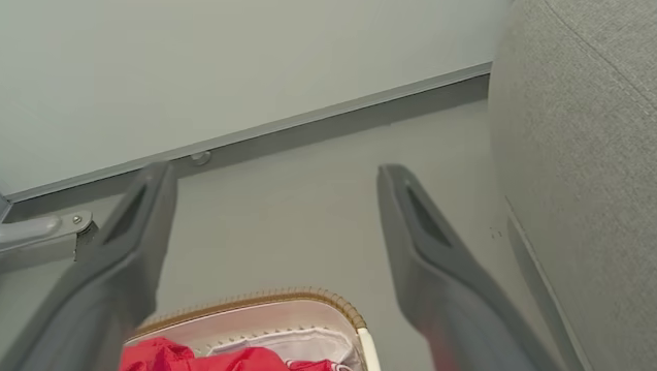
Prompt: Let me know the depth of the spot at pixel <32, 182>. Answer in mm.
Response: The depth is 867 millimetres.

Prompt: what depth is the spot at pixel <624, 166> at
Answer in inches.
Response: Estimated at 11.9 inches.

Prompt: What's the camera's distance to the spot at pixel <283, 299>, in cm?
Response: Looks like 49.2 centimetres.

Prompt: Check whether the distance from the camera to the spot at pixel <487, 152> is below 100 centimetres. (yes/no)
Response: Yes

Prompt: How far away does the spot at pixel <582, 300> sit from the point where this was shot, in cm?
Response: 38.3 centimetres from the camera.

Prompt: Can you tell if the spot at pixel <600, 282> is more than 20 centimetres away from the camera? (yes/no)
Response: Yes

